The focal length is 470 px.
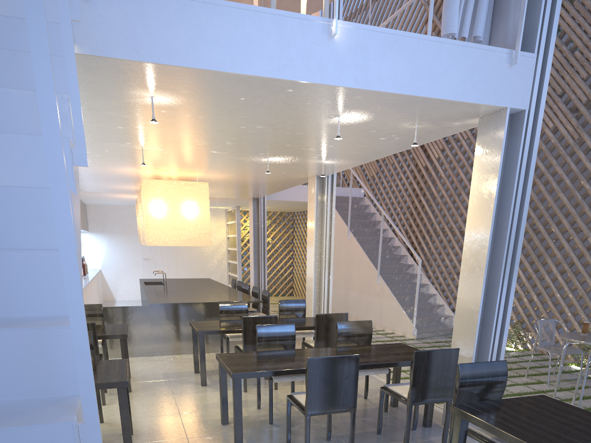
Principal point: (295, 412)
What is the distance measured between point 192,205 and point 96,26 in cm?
212

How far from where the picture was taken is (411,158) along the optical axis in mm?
4778

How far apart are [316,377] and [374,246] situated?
12.0ft

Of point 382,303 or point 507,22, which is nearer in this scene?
point 507,22

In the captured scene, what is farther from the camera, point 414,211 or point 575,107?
point 414,211

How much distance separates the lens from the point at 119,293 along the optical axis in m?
6.61

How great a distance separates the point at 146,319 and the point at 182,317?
241mm

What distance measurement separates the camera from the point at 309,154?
256cm

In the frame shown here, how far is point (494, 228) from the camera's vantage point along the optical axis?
1855 mm

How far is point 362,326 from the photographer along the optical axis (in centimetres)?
238

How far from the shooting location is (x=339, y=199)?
5.30 m

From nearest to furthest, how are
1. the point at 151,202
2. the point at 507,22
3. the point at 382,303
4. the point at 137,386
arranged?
the point at 507,22
the point at 137,386
the point at 151,202
the point at 382,303

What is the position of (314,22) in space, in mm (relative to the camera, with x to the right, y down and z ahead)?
(54, -1126, 1371)

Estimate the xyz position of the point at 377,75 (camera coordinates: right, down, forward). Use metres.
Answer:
(0.25, -1.05, 1.47)

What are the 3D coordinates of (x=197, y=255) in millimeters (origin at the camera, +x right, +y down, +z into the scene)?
(-1404, -2235, 6777)

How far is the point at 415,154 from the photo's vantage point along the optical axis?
464 centimetres

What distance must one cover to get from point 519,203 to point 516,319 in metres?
2.27

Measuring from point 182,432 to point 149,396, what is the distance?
0.57m

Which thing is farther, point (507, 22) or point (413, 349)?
point (413, 349)

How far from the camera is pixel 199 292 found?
4.06 metres

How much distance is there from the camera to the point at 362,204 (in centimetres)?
544

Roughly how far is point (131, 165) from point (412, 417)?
2350mm

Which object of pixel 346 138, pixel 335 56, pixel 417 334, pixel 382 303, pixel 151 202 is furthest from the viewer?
pixel 382 303
